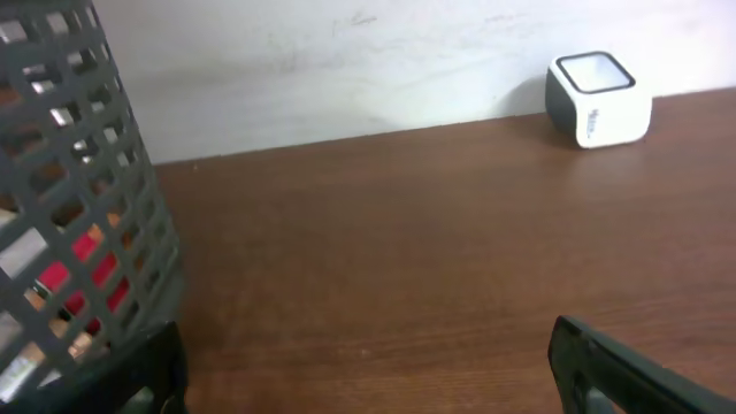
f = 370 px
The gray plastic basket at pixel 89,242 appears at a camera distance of 24.2 centimetres.
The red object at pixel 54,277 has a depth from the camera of 21.3 centimetres.
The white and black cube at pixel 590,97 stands 8.6 centimetres high.
